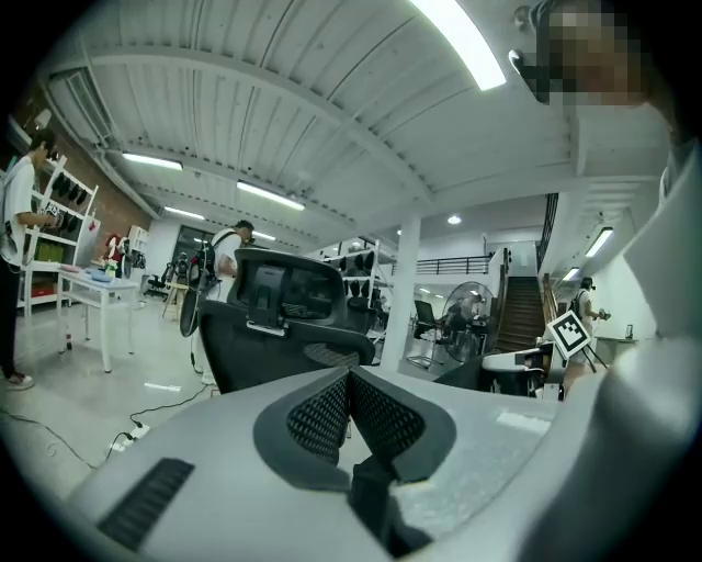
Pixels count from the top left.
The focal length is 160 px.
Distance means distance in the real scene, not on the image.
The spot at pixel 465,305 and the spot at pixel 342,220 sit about 3.07 m from each other.
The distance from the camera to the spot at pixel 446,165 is 1.67 m.
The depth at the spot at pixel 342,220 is 3.67 m.
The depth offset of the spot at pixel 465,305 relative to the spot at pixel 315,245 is -3.60 m.
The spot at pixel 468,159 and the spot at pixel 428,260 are 6.67 m apart.
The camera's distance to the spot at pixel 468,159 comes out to 1.47 m.
